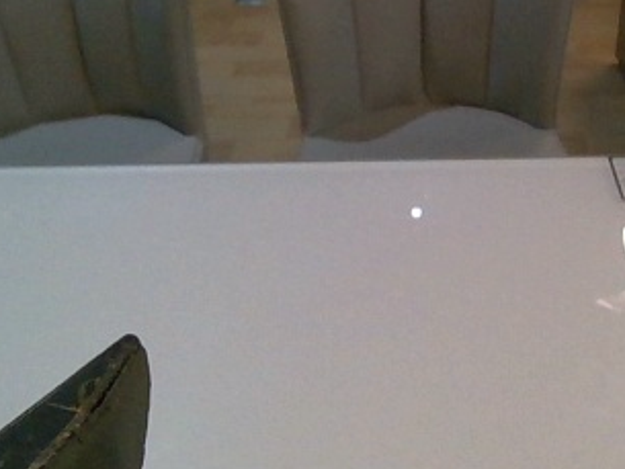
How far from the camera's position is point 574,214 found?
0.738 m

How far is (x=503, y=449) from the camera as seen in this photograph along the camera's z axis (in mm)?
536

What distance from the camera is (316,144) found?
4.227ft

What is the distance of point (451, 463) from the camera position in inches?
20.92

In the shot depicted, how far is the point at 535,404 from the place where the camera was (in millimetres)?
564

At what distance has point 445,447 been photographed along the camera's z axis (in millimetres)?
543

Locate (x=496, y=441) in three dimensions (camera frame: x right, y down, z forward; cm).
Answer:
(12.3, 13.8, 54.1)

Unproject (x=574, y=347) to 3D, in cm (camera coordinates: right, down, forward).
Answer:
(19.8, 8.6, 60.4)

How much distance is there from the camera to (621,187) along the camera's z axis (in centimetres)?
76.8

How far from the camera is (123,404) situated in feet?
0.313

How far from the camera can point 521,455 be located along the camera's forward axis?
0.529m

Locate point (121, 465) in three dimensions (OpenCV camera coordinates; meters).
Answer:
(-0.021, 0.026, 0.096)
